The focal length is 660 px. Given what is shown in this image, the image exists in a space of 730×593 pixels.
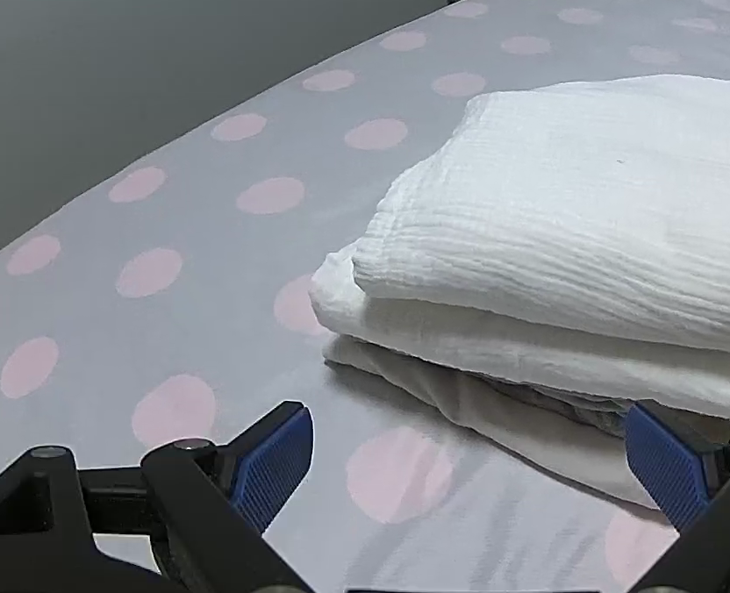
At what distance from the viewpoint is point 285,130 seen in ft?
2.55

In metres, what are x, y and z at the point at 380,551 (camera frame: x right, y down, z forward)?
(0.005, 0.160, 0.388)

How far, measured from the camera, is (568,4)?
964 millimetres

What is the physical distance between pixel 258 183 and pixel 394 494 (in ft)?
1.32

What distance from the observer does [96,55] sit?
1.38 meters

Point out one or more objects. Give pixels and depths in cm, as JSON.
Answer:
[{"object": "grey pink-dotted bedsheet", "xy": [189, 233], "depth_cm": 65.6}]

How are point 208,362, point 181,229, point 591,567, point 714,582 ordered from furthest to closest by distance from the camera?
point 181,229 > point 208,362 > point 591,567 > point 714,582

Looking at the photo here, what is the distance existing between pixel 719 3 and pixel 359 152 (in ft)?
2.34

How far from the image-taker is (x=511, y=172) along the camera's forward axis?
0.35 m

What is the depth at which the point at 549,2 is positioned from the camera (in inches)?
38.36

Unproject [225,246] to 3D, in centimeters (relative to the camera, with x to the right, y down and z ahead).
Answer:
(-13.8, -4.7, 63.1)

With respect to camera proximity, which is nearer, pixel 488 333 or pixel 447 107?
pixel 488 333

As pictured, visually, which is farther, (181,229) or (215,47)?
(215,47)

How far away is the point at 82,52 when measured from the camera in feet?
4.46

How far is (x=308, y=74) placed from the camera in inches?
35.15

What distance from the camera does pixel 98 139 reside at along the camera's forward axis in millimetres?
1494

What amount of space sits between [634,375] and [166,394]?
0.36m

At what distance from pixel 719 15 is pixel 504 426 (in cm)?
84.7
